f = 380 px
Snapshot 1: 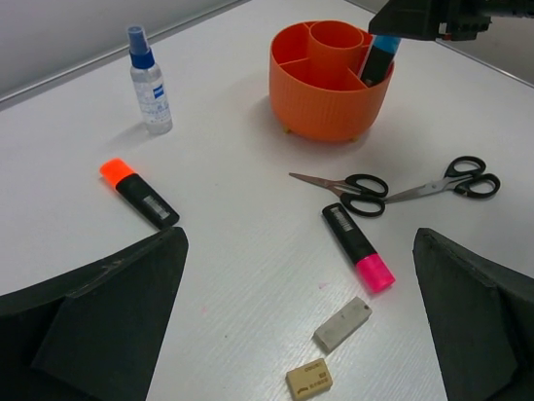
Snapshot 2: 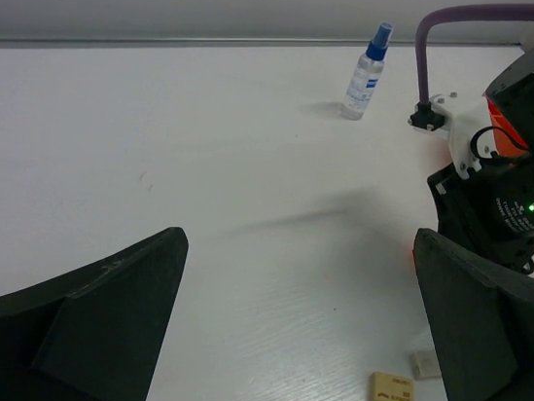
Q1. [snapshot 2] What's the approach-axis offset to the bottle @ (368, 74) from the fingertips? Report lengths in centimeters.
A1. 31.3 cm

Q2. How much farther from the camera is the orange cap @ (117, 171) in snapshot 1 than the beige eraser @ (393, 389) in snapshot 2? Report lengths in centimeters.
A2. 10.1 cm

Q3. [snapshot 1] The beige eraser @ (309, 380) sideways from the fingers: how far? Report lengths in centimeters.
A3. right by 0.3 cm

